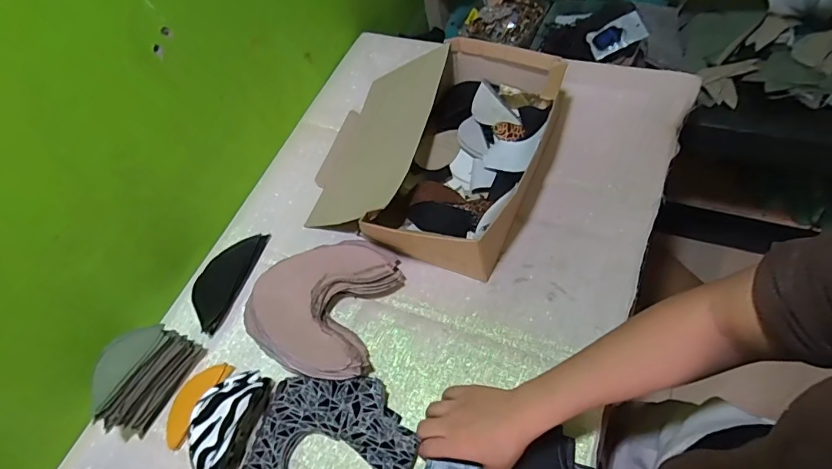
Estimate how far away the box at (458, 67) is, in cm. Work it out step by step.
Edge pixels: (513, 46), (420, 260)
True size ≈ 35.2 cm
Size in the image = √((513 − 420)² + (260 − 46)²) = 233 px
Focal length ≈ 470 px
Distance = focal length × true size ÷ size in the image = 470 × 35.2 ÷ 233 = 71.0 cm
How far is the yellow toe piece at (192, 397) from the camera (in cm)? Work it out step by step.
Edge pixels: (226, 363), (167, 447)
True size ≈ 13.3 cm
Size in the image = √((226 − 167)² + (447 − 363)²) = 103 px
Distance = focal length × true size ÷ size in the image = 470 × 13.3 ÷ 103 = 60.7 cm
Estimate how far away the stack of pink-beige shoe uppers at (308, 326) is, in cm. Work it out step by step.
Edge pixels: (253, 285), (402, 285)
True size ≈ 20.2 cm
Size in the image = 402 − 253 = 149 px
Distance = focal length × true size ÷ size in the image = 470 × 20.2 ÷ 149 = 63.7 cm
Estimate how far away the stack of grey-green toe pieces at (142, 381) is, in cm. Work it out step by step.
Edge pixels: (179, 333), (105, 430)
True size ≈ 15.5 cm
Size in the image = √((179 − 105)² + (430 − 333)²) = 122 px
Distance = focal length × true size ÷ size in the image = 470 × 15.5 ÷ 122 = 59.7 cm
